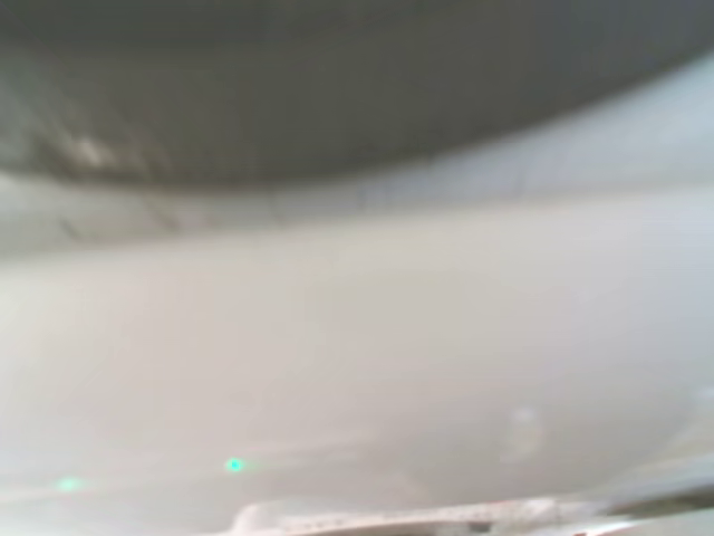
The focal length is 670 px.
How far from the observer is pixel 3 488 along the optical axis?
0.216 feet

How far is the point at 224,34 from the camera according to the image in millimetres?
67

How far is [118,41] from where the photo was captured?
0.220 feet

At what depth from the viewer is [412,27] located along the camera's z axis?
0.068 metres
